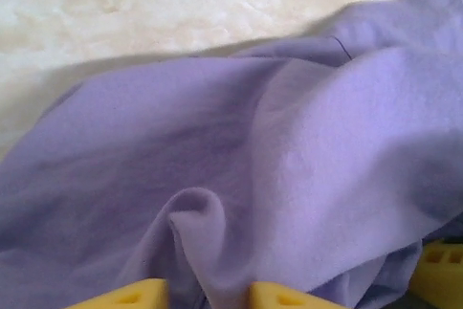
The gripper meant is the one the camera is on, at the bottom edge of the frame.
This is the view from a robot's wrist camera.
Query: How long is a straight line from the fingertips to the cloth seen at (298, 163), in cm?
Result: 6.0 cm
